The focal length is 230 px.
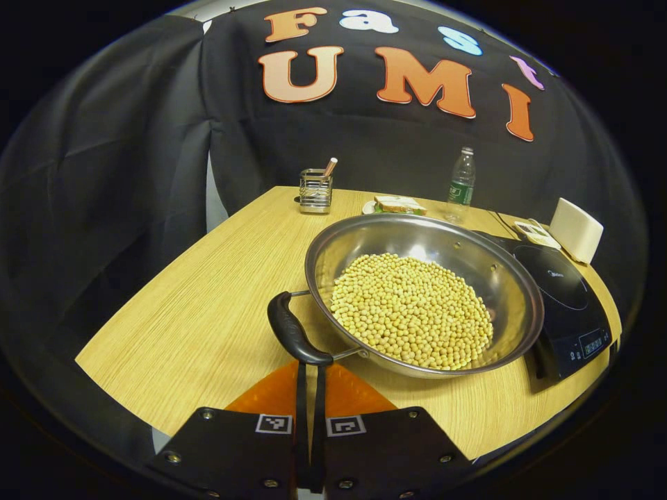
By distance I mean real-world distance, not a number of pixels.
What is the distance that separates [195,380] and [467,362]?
0.267 meters

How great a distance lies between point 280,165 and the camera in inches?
31.27

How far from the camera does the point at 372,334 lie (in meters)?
0.204

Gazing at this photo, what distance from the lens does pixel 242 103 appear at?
2.050ft

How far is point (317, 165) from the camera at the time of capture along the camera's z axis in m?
0.773

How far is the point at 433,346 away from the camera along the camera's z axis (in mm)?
191

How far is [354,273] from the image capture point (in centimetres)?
28.5

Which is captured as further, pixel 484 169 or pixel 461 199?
pixel 484 169

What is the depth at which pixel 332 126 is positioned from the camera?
66.6 centimetres

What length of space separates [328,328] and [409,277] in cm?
13.9

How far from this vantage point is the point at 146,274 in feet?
1.729

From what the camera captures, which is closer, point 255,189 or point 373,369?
point 373,369

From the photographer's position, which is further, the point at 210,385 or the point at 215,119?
the point at 215,119

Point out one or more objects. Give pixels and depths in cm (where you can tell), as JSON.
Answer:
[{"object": "wooden table", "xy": [197, 313], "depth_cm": 21.4}, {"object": "water bottle", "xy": [460, 182]}, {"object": "black induction cooktop", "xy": [563, 299]}, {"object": "white box", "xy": [576, 228]}, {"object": "steel pot", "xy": [492, 271], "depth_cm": 26.5}, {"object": "sandwich", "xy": [395, 203], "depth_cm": 48.3}]

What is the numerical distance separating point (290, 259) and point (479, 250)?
294 millimetres

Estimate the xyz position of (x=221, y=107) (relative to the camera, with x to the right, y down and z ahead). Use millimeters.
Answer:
(-411, -635, 606)

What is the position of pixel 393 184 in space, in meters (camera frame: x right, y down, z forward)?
(0.224, -0.271, 0.763)

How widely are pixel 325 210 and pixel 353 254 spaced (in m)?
0.214
